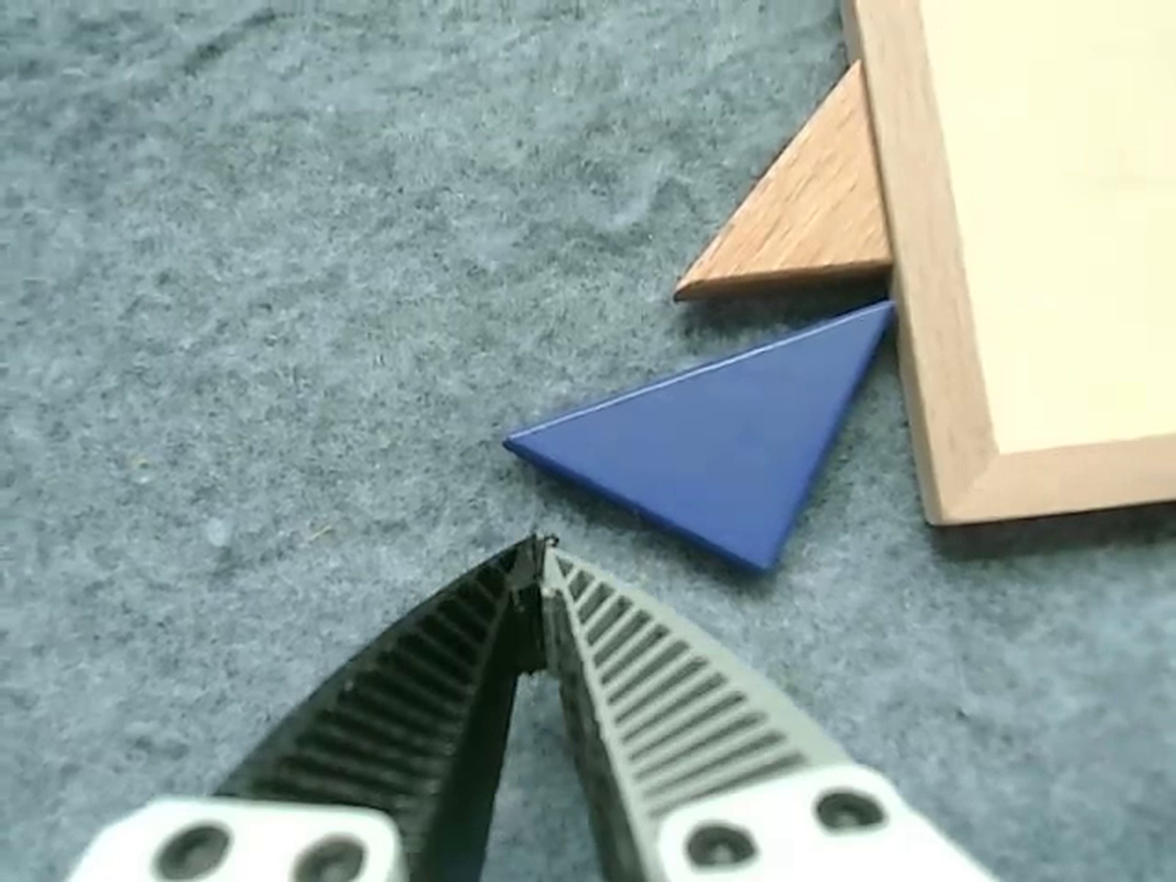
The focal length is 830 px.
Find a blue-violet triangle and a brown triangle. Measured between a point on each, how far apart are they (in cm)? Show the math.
Blue-violet triangle: pixel (726, 443), depth ≈ 13.0 cm
Brown triangle: pixel (809, 203), depth ≈ 13.2 cm
Difference across the image ≈ 4.0 cm
Depth difference = 13.2 - 13.0 = 0.2 cm
Distance = √(difference across the image² + depth difference²) = √(4.0² + 0.2²) = 4.0 cm
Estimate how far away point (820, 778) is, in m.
0.08
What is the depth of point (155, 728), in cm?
14.3
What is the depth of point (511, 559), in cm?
12.7
